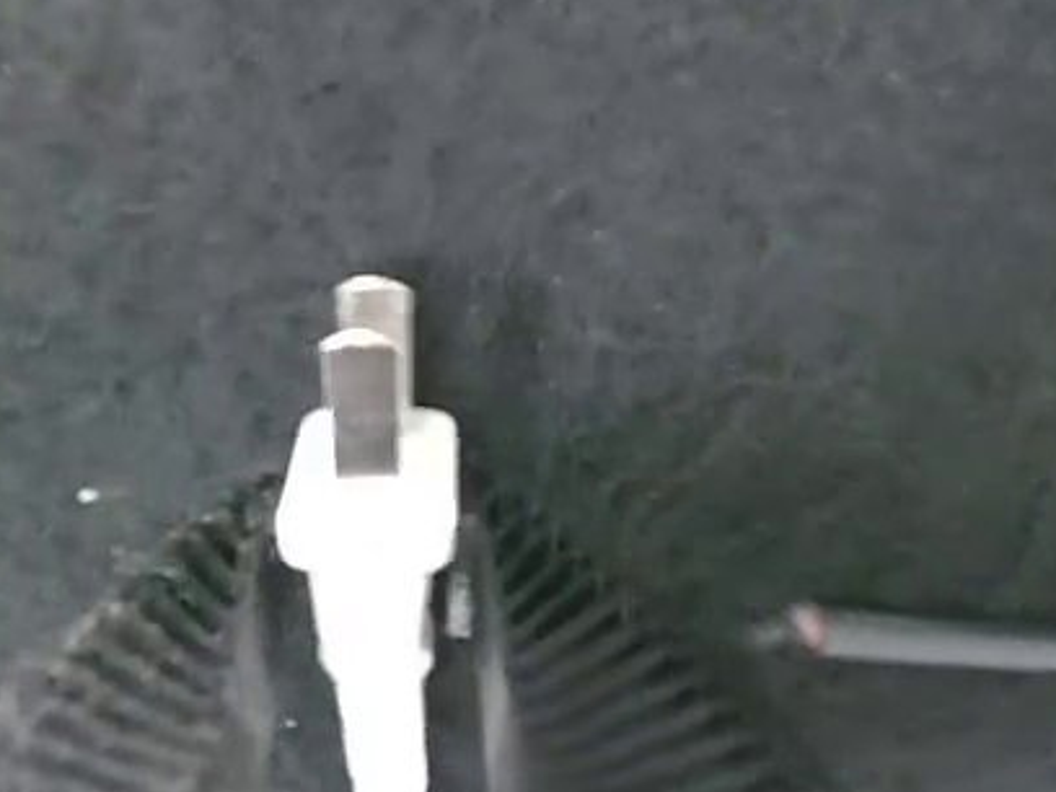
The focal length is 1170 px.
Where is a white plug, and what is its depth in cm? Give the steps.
Pixel: (371, 495)
Edges: (277, 538), (450, 555)
Size in pixels = sqrt((450 - 277)^2 + (555 - 538)^2) = 174 px
True size ≈ 1.6 cm
Distance from the camera = focal length * true size / size in pixels = 1170 * 1.6 / 174 = 10.8 cm
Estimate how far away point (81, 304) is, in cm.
11.0
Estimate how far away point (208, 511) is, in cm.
11.5
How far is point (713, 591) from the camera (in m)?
0.12
